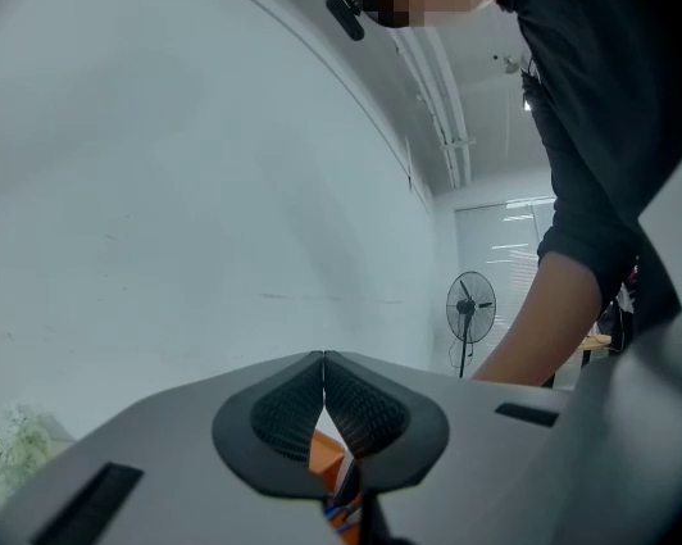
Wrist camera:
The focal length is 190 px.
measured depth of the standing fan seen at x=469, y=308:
73.0 in
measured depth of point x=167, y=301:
10.3 in
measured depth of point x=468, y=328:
73.8 in
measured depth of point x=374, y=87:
45.4 in
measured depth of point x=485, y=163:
84.8 in
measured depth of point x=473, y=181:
88.9 in
